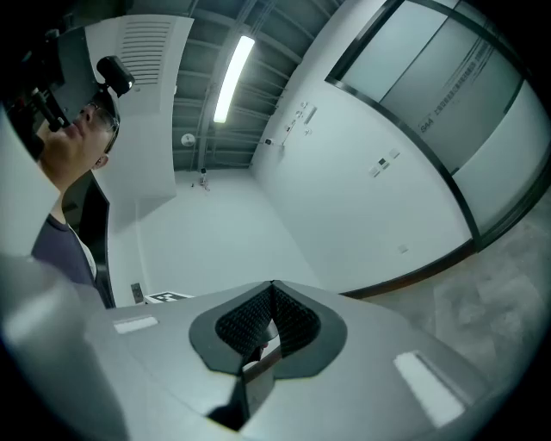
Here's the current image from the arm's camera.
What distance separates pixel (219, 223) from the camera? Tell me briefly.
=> The depth of pixel (219, 223) is 1894 millimeters.
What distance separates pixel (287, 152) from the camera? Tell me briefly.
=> The depth of pixel (287, 152) is 2001 millimeters.
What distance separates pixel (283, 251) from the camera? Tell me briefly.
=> The depth of pixel (283, 251) is 2120 millimeters.
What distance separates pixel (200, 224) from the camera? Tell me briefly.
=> The depth of pixel (200, 224) is 1743 millimeters.
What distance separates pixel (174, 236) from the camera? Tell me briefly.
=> The depth of pixel (174, 236) is 1482 millimeters.
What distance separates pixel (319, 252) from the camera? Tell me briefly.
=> The depth of pixel (319, 252) is 1945 millimeters.
